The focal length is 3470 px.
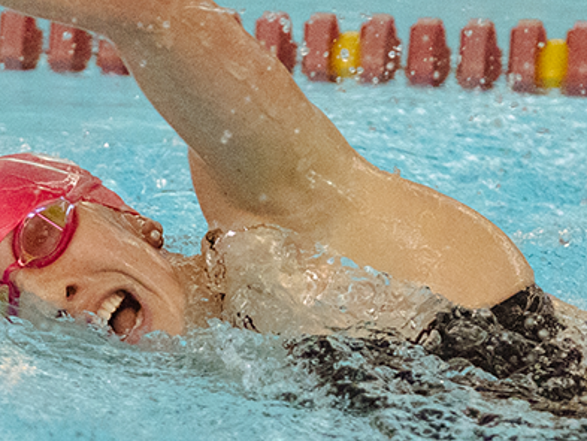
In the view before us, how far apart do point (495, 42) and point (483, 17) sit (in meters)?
1.51

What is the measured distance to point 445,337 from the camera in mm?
4691

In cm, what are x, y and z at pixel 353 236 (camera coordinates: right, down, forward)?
(8, 2, 457)

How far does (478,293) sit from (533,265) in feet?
6.84

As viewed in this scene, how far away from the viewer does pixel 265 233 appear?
460 centimetres

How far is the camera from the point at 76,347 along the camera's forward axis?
4.94m

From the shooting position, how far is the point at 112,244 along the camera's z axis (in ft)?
15.2

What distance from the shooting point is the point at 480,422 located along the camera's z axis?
4661mm

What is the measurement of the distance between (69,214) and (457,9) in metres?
5.36

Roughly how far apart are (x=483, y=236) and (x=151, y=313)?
0.48 metres

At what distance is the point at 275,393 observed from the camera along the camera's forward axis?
15.9 ft

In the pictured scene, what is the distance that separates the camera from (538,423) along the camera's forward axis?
4655mm

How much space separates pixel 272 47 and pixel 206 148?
3.99 meters

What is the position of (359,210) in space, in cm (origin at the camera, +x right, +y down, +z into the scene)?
(9, -1, 457)

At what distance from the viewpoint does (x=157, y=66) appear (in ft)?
13.9

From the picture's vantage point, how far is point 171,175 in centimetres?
750

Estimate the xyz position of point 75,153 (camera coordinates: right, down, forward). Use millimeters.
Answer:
(-480, -148, 7626)

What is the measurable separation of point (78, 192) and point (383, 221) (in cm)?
43
